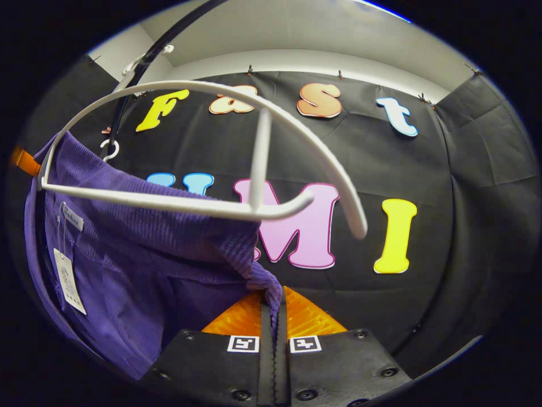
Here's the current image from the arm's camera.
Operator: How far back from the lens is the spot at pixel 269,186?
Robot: ~58.7cm
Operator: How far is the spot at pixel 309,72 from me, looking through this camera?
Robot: ~70.2cm
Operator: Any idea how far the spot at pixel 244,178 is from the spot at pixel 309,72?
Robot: ~75.8cm
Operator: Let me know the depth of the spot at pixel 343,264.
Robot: ~51.0cm
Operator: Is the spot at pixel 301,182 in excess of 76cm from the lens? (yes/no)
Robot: no
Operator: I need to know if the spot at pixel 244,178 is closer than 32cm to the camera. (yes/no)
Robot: no
